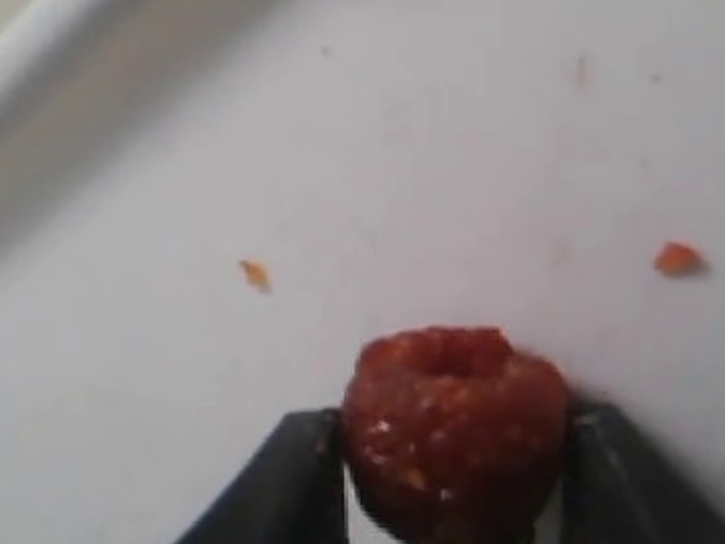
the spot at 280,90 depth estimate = 12.9 centimetres
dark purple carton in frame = N
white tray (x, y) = 100,386
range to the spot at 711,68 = 10.7 centimetres
